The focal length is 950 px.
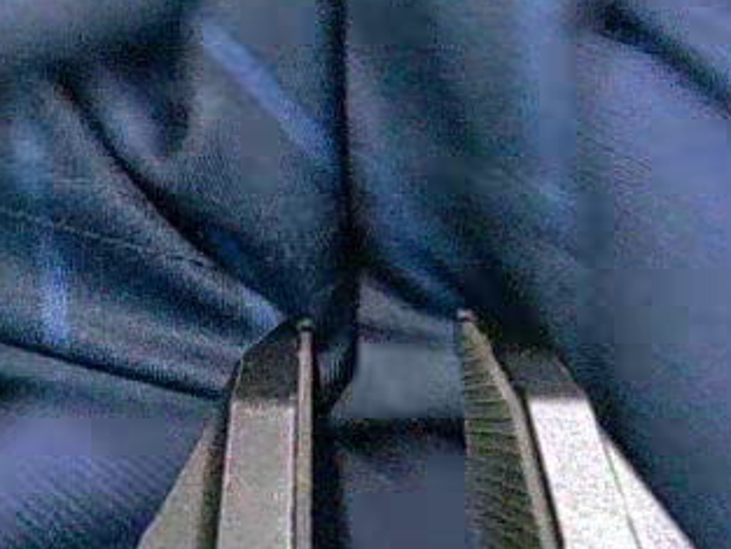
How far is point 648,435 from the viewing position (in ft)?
0.327

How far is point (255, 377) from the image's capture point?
91 millimetres

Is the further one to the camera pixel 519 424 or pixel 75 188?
pixel 75 188

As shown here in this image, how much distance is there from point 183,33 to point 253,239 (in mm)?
28

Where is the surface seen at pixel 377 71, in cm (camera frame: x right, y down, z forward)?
(0.1, -2.5, 11.4)

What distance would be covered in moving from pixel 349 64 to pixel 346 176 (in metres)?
0.014

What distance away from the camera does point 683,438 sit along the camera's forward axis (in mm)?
97

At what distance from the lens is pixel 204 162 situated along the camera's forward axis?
114mm

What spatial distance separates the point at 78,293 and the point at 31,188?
1.5 centimetres

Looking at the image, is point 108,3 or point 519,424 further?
point 108,3

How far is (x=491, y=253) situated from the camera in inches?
4.30

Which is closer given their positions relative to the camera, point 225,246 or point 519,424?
point 519,424

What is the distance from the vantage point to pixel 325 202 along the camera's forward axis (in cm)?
11.5

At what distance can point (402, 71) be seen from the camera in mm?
112

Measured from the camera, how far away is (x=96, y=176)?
11.6cm

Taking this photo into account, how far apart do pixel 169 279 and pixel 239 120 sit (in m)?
0.021

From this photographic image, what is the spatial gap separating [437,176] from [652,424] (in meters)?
0.035

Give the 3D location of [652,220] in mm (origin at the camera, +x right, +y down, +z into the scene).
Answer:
(30, -6, 104)

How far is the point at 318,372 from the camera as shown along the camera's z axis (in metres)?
0.106

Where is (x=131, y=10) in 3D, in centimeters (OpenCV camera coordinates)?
(-3.0, -3.3, 11.6)
